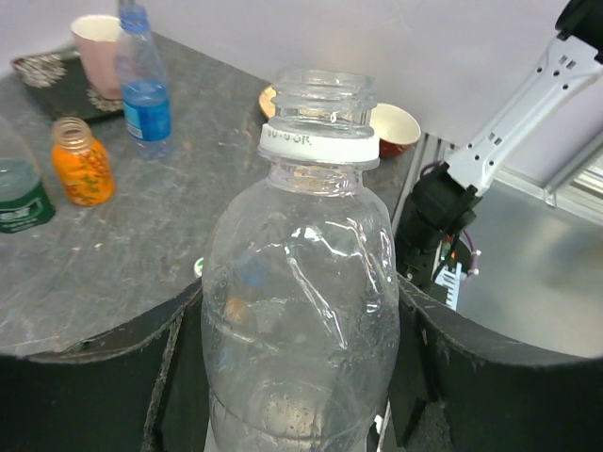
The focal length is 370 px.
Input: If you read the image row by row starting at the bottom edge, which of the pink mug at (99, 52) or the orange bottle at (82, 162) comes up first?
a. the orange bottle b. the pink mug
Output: a
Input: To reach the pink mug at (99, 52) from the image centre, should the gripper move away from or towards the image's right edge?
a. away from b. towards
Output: a
